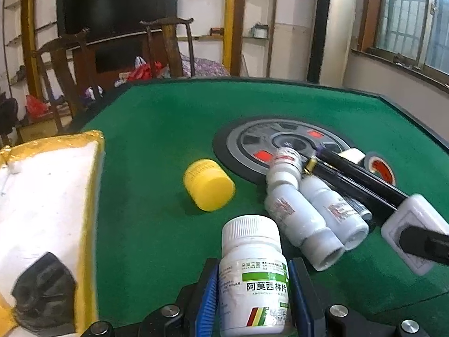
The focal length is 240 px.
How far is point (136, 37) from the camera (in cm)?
161.6
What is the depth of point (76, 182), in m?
0.244
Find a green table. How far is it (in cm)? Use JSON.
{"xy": [156, 164], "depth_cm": 29.1}
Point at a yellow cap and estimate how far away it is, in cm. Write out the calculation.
Location: (208, 190)
Edge pixels: (193, 162), (223, 206)
Span in the image = √((223 − 193)² + (206 − 162)²) = 53 px
Real span ≈ 5.1 cm
Distance = focal length × real span / span in the image = 240 × 5.1 / 53 = 23.1 cm
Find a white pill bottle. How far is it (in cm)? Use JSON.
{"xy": [251, 278], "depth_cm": 9.7}
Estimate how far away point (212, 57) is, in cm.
193.5
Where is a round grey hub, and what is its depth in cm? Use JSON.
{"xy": [265, 144], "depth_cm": 34.2}
